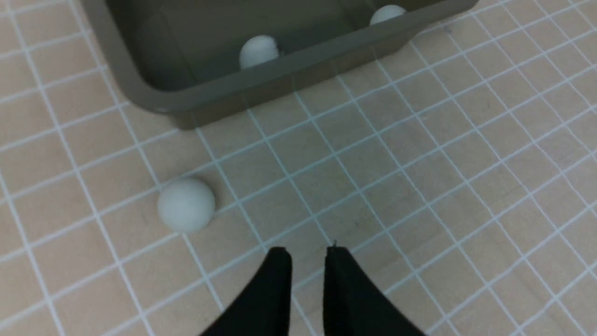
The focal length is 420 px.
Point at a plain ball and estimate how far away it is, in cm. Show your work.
Position in the image: (187, 199)
Opposite edges: (157, 205), (214, 205)
Apparent size = 214 - 157 = 57 px
True size: about 3.9 cm
Distance = focal length * true size / apparent size = 420 * 3.9 / 57 = 28.7 cm
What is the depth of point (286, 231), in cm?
33.4
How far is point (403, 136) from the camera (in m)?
0.39
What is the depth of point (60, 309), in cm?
28.3
